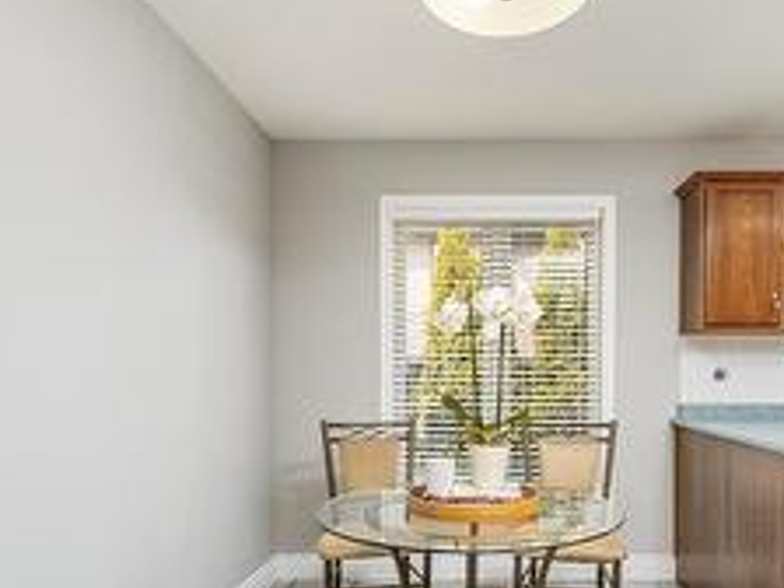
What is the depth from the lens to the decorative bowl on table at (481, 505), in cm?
191.3
